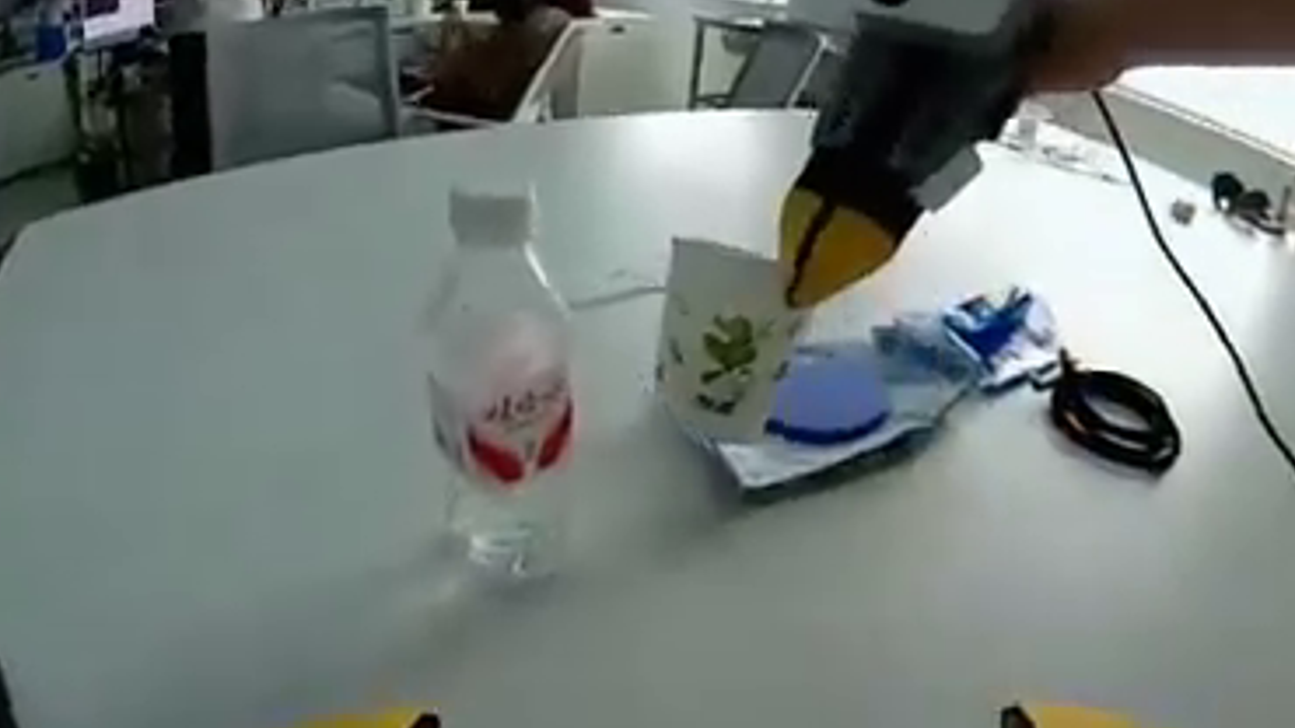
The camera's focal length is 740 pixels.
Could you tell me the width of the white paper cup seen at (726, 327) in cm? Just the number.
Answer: 5.8
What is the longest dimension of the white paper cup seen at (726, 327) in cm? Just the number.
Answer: 8.5
